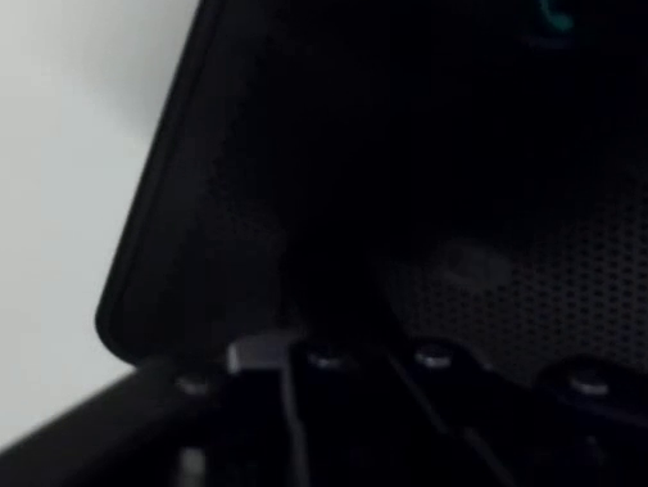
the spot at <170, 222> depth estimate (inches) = 7
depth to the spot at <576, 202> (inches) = 6
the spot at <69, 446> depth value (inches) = 4
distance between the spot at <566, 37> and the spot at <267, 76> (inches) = 2
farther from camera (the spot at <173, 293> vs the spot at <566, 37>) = spot at <173, 293>
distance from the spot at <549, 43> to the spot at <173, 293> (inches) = 3
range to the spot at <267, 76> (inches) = 6
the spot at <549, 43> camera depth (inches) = 6
